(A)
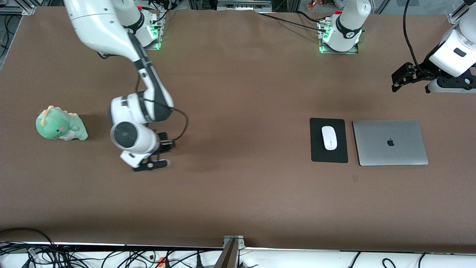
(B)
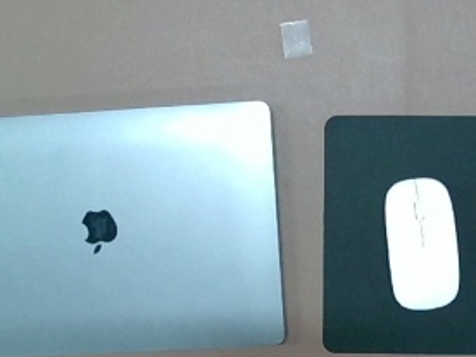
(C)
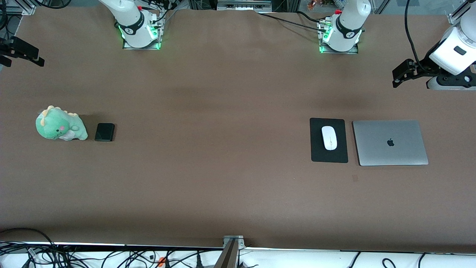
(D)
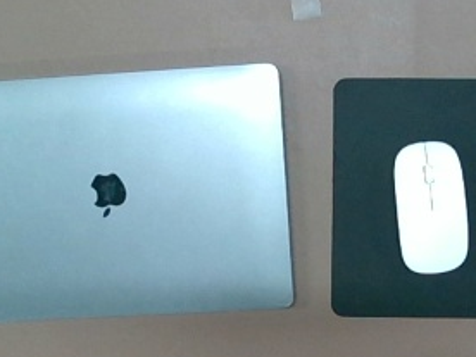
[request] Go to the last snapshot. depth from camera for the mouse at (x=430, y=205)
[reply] 574 millimetres
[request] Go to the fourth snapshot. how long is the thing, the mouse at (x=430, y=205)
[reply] 115 millimetres
